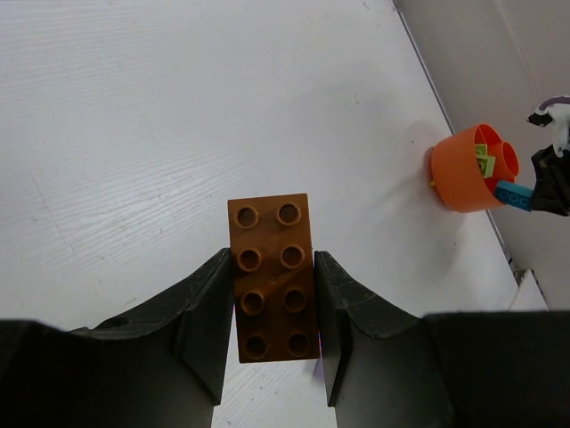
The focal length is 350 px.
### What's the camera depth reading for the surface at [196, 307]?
3.4 inches.

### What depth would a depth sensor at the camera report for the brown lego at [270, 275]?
5.5 inches.

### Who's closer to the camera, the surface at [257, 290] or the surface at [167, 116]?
The surface at [257, 290].

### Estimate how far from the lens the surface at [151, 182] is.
13.0 inches.

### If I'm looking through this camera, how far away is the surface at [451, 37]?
28.9 inches.

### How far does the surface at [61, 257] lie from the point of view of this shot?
10.8 inches.

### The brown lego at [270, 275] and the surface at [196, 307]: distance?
2.2 inches.

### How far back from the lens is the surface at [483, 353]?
1.3 inches.

